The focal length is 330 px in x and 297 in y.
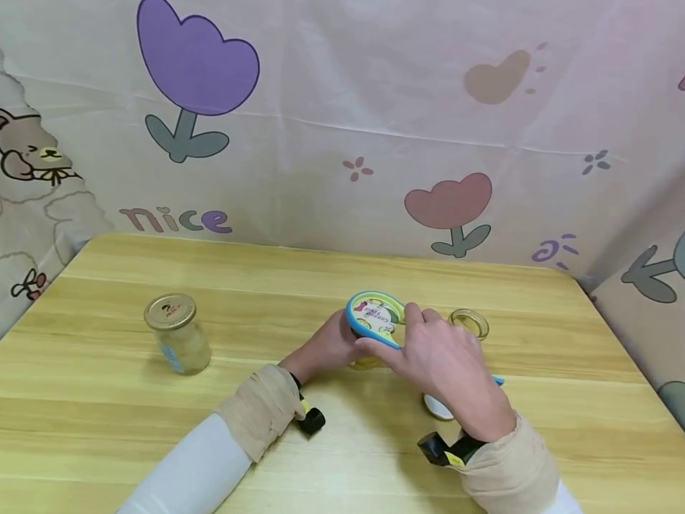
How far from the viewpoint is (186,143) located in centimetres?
48.8

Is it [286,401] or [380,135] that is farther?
[380,135]

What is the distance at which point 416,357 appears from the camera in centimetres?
35.7

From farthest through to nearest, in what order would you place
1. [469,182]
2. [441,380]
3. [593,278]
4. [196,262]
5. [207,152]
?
[593,278] → [196,262] → [469,182] → [207,152] → [441,380]

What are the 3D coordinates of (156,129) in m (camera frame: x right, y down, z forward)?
(-0.269, -0.205, 0.470)

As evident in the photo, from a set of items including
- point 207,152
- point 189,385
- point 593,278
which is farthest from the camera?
point 593,278

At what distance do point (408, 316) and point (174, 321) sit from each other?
27.1cm

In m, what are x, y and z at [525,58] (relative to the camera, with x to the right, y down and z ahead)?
(0.224, -0.270, 0.415)

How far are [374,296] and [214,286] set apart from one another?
297 millimetres

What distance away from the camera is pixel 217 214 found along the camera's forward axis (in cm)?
61.3

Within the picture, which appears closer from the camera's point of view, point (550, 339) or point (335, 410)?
point (335, 410)

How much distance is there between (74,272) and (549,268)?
931 mm

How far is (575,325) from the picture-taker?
25.12 inches

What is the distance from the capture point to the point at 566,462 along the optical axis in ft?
1.467

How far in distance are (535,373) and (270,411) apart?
41.6 cm

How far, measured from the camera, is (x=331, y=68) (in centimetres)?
40.8

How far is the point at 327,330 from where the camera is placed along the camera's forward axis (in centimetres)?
45.4

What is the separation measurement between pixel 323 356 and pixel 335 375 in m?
0.084

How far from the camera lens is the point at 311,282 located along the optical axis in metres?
0.611

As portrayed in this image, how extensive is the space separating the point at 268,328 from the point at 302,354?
11.0 cm

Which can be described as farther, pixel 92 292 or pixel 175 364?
pixel 92 292

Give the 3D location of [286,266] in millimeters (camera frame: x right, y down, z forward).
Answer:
(-109, 20, 639)

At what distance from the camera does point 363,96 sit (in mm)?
435
